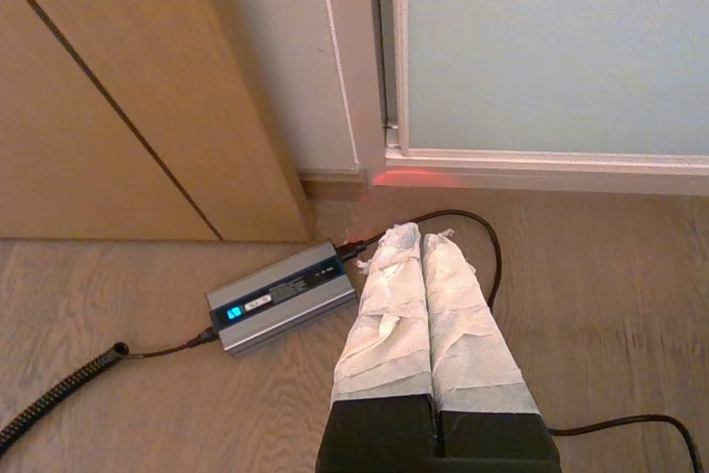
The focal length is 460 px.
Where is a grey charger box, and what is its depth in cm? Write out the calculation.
Location: (287, 294)
Opposite edges: (216, 328), (344, 270)
Apparent span = sqrt((344 - 216)**2 + (328 - 270)**2) = 141 px
Actual span ~ 22.2 cm
Distance = focal length * actual span / apparent span = 460 * 22.2 / 141 = 72.4 cm
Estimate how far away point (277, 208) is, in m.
0.720
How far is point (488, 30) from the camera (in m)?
0.579
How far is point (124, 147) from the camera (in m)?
0.593
